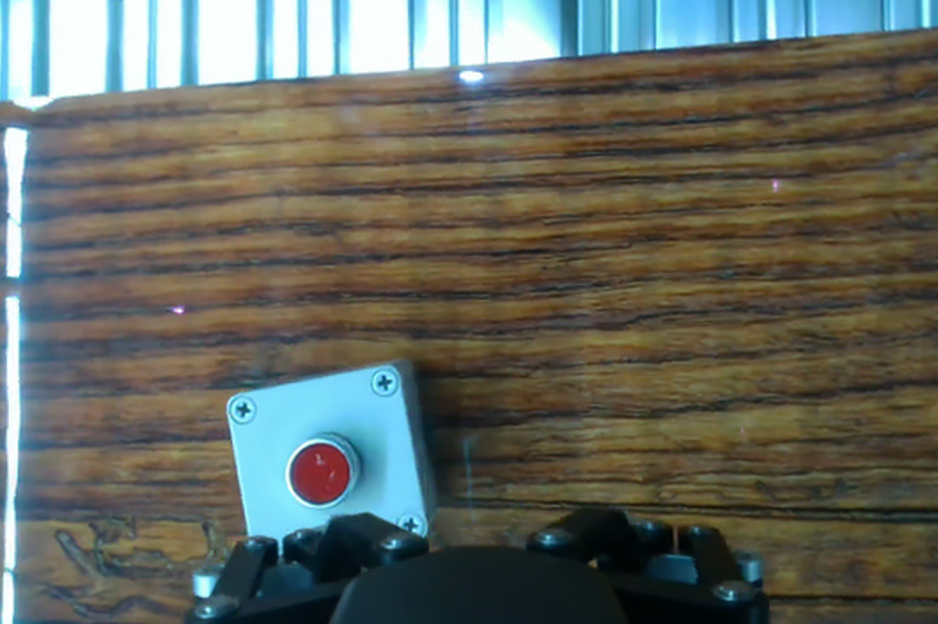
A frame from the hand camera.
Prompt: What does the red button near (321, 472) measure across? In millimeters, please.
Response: 24 millimeters

